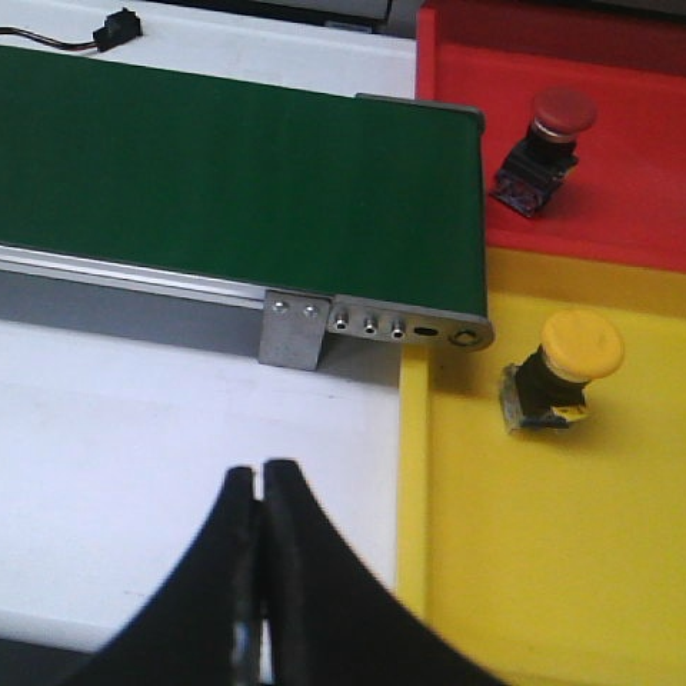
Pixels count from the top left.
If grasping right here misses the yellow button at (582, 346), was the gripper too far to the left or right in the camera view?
left
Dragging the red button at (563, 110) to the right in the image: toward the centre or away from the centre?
away from the centre
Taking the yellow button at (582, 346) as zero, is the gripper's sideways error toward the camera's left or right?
left
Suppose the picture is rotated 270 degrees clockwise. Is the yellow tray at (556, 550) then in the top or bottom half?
top
